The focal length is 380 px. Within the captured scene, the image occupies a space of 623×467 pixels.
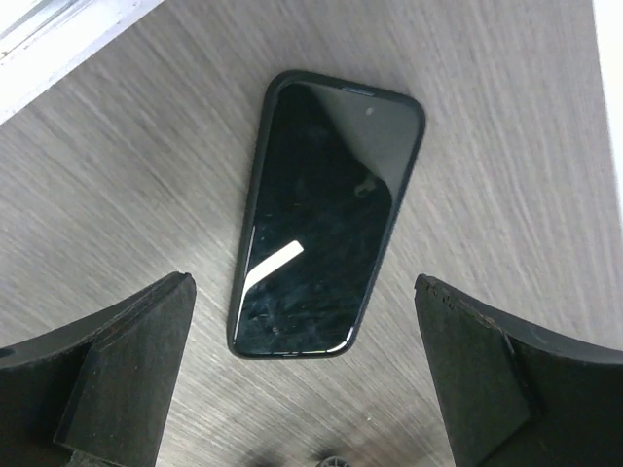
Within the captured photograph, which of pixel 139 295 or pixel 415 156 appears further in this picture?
pixel 415 156

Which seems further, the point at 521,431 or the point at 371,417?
the point at 371,417

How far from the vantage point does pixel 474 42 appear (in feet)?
0.597

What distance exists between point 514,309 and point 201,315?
0.223 meters

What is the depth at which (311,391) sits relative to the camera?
0.259 m

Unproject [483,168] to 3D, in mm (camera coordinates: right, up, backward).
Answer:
(97, 38, -217)

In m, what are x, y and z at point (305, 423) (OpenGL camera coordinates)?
(-0.005, -0.135, -0.272)

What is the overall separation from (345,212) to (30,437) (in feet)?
0.499

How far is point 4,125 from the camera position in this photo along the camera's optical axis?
144mm

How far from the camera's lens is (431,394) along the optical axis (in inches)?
11.79

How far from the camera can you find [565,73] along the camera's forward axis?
0.204 metres

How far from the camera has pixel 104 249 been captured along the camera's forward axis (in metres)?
0.176

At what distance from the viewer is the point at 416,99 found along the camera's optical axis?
0.611 ft

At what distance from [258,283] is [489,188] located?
0.474ft

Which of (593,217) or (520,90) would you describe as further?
(593,217)

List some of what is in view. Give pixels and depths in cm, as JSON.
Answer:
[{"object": "phone", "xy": [326, 219], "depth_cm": 19.3}]

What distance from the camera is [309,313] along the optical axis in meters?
0.215

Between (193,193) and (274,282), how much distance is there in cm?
6.1
